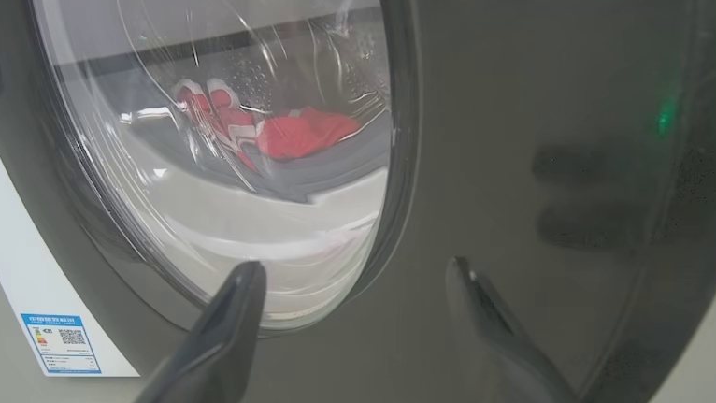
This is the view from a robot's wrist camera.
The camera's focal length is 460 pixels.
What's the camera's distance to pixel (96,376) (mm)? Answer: 590
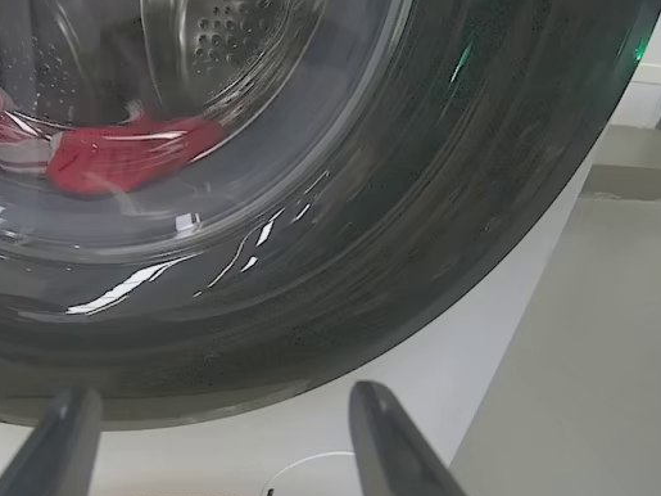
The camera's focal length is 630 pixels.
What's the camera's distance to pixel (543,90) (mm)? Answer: 302
